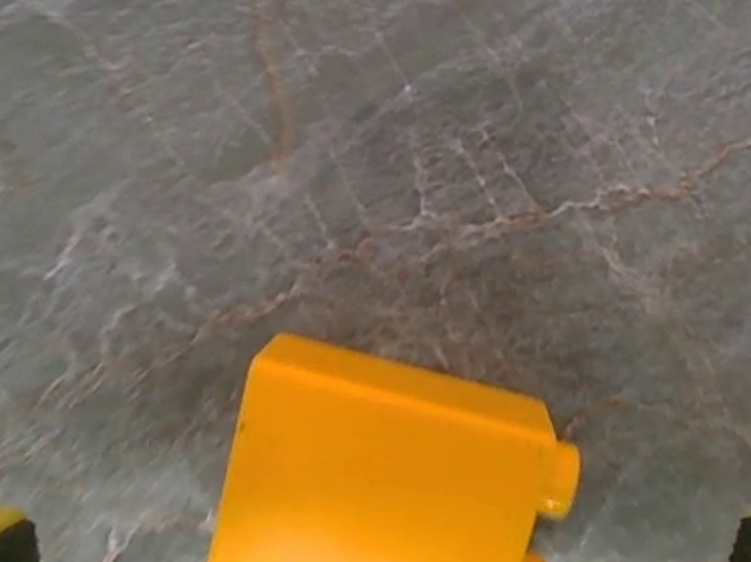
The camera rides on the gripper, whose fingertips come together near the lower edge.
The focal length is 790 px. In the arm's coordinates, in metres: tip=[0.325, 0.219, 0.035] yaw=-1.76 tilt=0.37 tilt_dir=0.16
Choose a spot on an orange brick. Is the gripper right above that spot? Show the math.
Orange brick: pixel (383, 496)
Spot straight below the gripper: (387, 530)
Error right in the picture ≈ -0.001 m
Error up in the picture ≈ 0.004 m
Picture right, in the arm's axes = (cos(yaw), sin(yaw)) = (cos(-1.76), sin(-1.76)) = (-0.188, -0.982)
Picture up, in the arm's axes = (-sin(yaw), cos(yaw)) = (0.982, -0.188)
Move = error right * picture right + error up * picture up = -0.001 * (-0.188, -0.982) + 0.004 * (0.982, -0.188) = (0.004, 0.000) m
New position = tip + move = (0.325, 0.219) + (0.004, 0.000) = (0.329, 0.219) m
Distance to move = sqrt(0.004^2 + 0.000^2) = 0.004 m
Lined up (within 0.02 m)? 0.004 < 0.02, so yes
